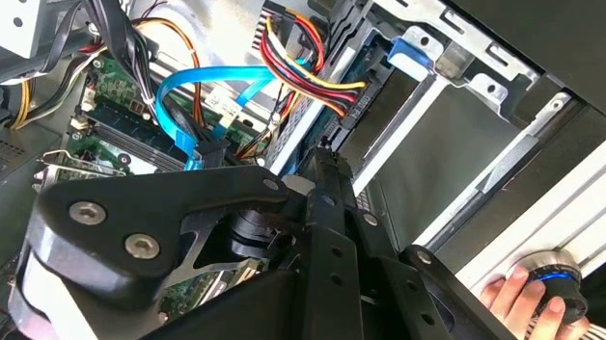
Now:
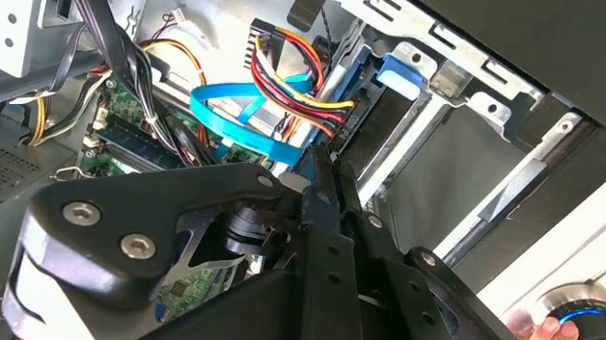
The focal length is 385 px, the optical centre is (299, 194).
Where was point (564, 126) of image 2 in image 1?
[555, 105]
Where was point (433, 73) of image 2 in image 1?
[439, 56]
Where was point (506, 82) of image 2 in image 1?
[507, 64]
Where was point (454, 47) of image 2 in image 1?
[462, 32]
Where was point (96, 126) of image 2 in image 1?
[84, 108]
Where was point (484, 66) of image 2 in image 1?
[488, 50]
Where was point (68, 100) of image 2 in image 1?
[52, 81]
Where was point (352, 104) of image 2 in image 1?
[364, 85]
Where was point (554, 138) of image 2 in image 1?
[546, 115]
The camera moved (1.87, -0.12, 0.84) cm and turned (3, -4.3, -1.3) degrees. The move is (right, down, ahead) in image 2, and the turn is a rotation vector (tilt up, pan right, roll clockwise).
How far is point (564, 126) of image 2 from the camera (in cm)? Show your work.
Same point in image 1: (555, 105)
Lens distortion: small
Corrected for the turn = (555, 105) rotated by (-3, 4.3, 1.3) degrees = (598, 128)
Parallax in x = 598 - 564 = 34 px
Pixels from centre = 598 - 299 = 299 px
Depth = (focal length × move right - pixels from centre × move ahead) / parallax = (385 × 1.87 - 299 × 0.84) / 34 = (719.95 - 251.16) / 34 = 468.79 / 34 = 13.8 cm
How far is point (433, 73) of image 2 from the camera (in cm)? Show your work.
Same point in image 1: (439, 56)
Lens distortion: small
Corrected for the turn = (439, 56) rotated by (-3, 4.3, 1.3) degrees = (473, 78)
Parallax in x = 473 - 433 = 40 px
Pixels from centre = 473 - 299 = 174 px
Depth = (focal length × move right - pixels from centre × move ahead) / parallax = (385 × 1.87 - 174 × 0.84) / 40 = (719.95 - 146.16) / 40 = 573.79 / 40 = 14.3 cm
